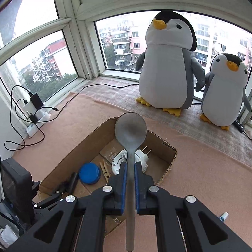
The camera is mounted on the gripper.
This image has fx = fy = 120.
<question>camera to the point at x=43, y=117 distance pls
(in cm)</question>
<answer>41.5 cm</answer>
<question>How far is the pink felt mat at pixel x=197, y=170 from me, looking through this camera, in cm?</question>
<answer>21.9 cm</answer>
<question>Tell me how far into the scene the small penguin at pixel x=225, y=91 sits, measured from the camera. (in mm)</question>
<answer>214 mm</answer>
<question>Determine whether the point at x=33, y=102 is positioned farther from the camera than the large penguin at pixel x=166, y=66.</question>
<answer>yes</answer>
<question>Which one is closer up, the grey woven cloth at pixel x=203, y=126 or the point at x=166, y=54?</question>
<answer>the point at x=166, y=54</answer>
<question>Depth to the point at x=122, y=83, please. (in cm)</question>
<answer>51.4 cm</answer>
